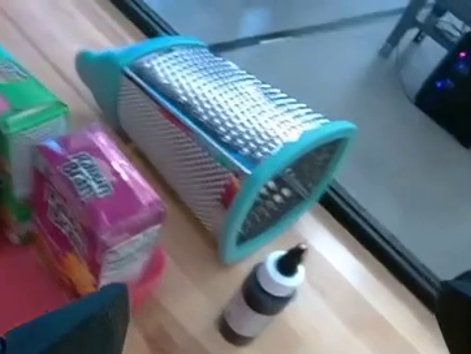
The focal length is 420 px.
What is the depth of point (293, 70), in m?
2.339
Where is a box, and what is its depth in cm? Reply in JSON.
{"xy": [98, 207], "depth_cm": 21.5}
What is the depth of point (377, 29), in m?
3.116
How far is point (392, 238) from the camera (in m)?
0.452
